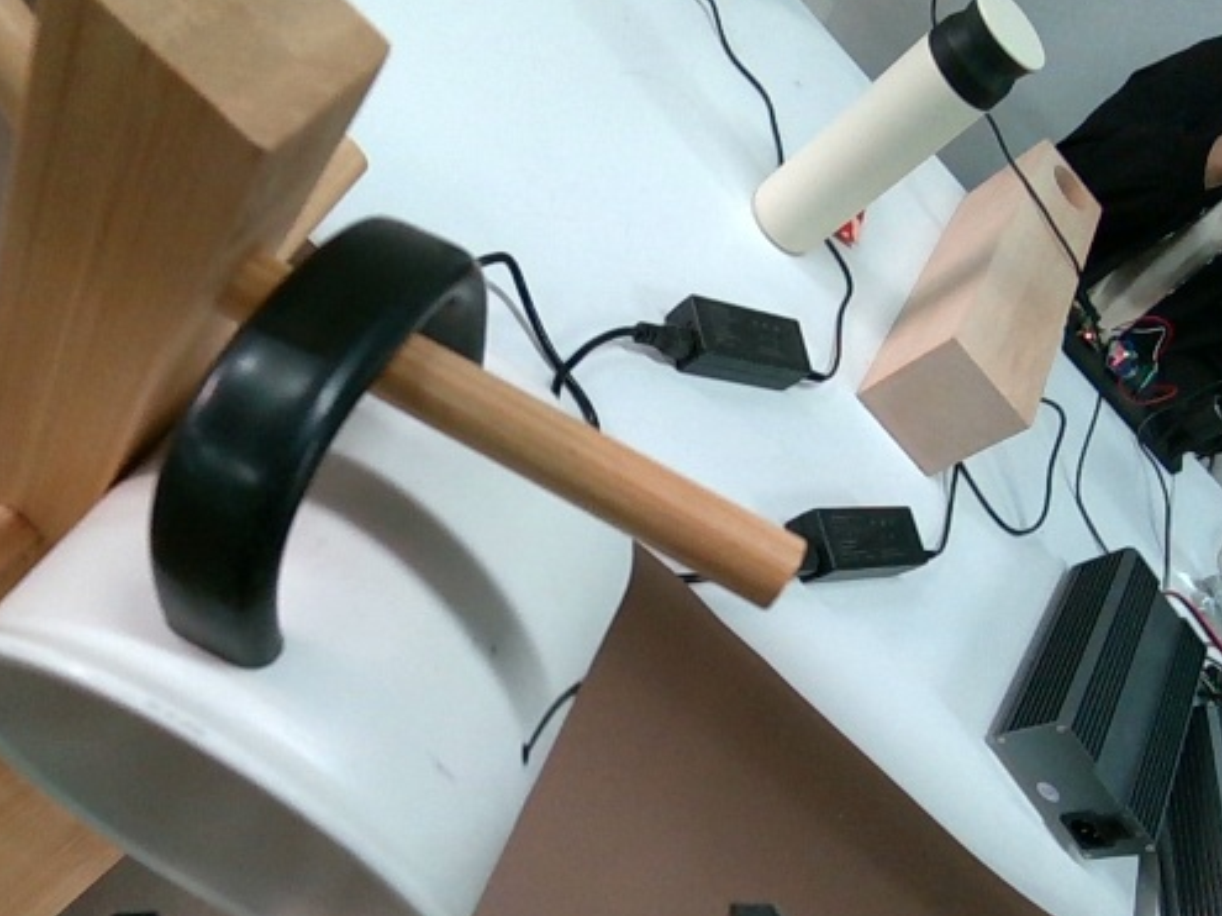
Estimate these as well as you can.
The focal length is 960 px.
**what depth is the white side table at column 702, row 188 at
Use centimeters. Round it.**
Around 75 centimeters.

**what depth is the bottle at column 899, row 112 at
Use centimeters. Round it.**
Around 68 centimeters.

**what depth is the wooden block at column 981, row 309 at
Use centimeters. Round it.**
Around 74 centimeters.

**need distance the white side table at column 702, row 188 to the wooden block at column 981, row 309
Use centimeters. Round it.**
Around 24 centimeters.

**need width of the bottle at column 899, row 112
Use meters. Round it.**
Around 0.06 meters.

